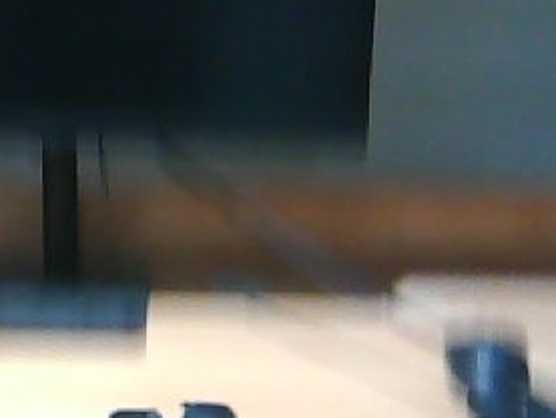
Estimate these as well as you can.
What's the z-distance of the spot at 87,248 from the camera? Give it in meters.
0.972 m
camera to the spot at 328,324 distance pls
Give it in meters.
0.876 m
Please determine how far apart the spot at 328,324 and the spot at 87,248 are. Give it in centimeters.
25.9 cm
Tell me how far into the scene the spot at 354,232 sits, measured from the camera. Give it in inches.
40.0 in
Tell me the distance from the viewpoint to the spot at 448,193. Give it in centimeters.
103.3 cm
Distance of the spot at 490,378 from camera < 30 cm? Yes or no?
no
